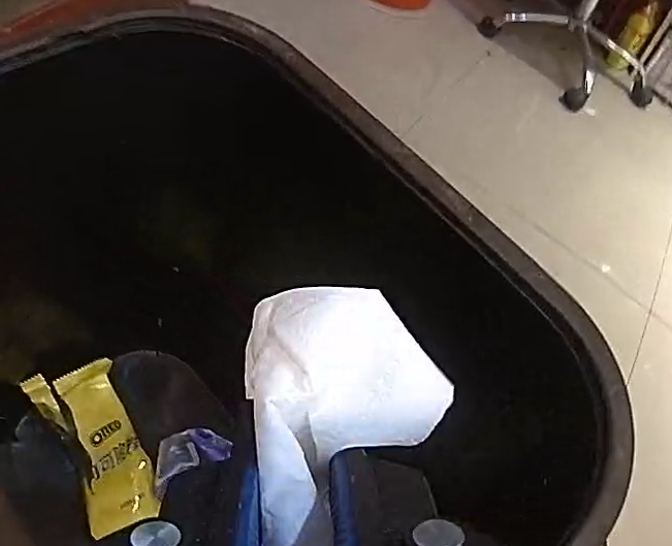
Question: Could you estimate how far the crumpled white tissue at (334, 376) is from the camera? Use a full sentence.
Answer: The z-distance from the camera to the crumpled white tissue at (334, 376) is 11.0 centimetres.

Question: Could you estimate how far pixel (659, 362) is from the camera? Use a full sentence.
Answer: The z-distance from the camera to pixel (659, 362) is 106.0 centimetres.

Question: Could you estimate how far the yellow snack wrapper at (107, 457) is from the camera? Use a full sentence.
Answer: The z-distance from the camera to the yellow snack wrapper at (107, 457) is 40.9 centimetres.

